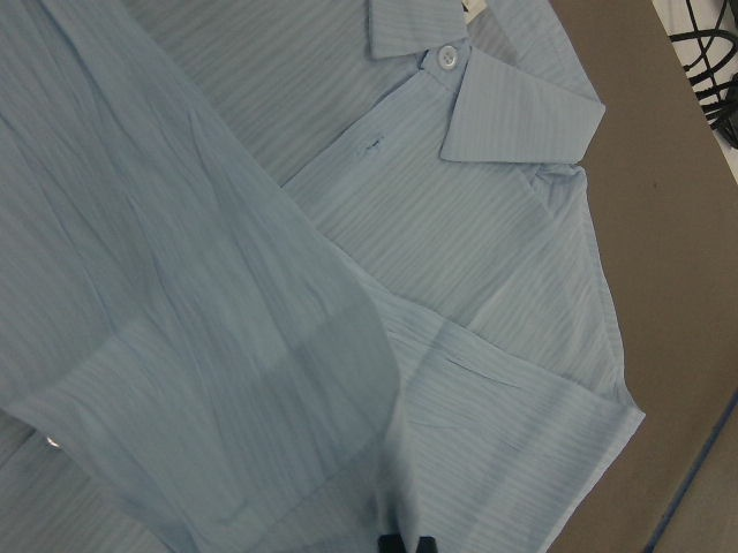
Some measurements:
### I'd like the distance from the camera to the spot at pixel (653, 463).
a) 0.413 m
b) 0.803 m
a

### Is distance camera to the spot at pixel (526, 462) smaller than 0.17 m?
a) Yes
b) No
b

### What's the camera's distance to the spot at pixel (430, 328)?
a) 0.300 m
b) 0.617 m
a

### Less than 0.83 m from the camera: is that where the spot at pixel (522, 308) is?
a) No
b) Yes
b

### The spot at pixel (78, 111) and the spot at pixel (287, 125): which one is nearer to the camera?
a) the spot at pixel (287, 125)
b) the spot at pixel (78, 111)
b

### Estimate how far from the lens the spot at pixel (281, 265) is.
a) 0.117 m
b) 0.057 m
c) 0.236 m
d) 0.479 m
c

### How far is the spot at pixel (653, 463) away from the spot at pixel (281, 265)?
a) 0.346 m
b) 0.198 m
a

